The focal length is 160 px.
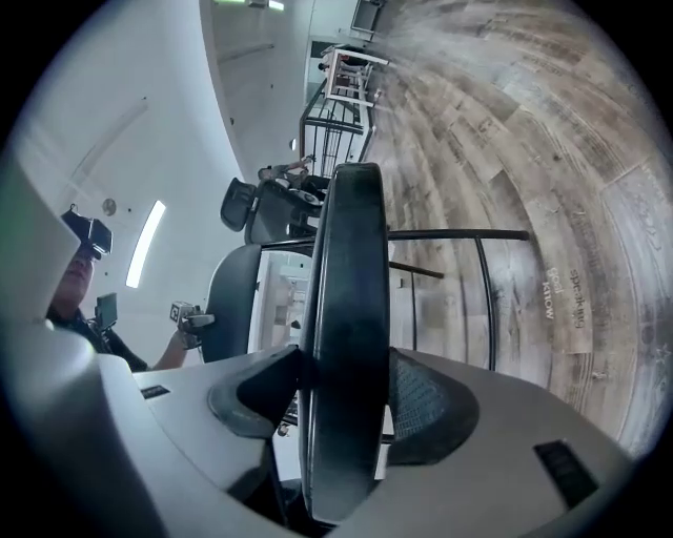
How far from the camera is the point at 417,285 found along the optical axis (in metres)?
0.757

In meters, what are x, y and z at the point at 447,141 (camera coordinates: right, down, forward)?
(0.503, -0.595, 0.542)

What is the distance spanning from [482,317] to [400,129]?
141.5 cm

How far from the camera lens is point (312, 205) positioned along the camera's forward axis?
112.5 centimetres

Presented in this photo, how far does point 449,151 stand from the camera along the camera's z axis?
542 mm

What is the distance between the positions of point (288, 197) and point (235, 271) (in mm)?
784

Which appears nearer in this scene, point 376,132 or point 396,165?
point 396,165

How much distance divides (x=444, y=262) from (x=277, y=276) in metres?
0.770

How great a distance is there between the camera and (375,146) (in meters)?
1.581

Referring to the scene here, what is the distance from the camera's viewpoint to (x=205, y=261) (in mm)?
3465

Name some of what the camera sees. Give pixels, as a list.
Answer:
- railing (337,117)

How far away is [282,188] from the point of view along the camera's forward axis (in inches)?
39.11

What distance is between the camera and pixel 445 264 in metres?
0.587

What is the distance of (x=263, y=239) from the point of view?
905 mm

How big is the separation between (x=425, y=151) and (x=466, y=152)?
1.087 ft

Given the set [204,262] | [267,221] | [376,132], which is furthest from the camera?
[204,262]

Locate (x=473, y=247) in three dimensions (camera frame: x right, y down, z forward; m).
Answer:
(0.471, -0.072, 0.462)

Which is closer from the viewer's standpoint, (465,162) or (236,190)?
(465,162)
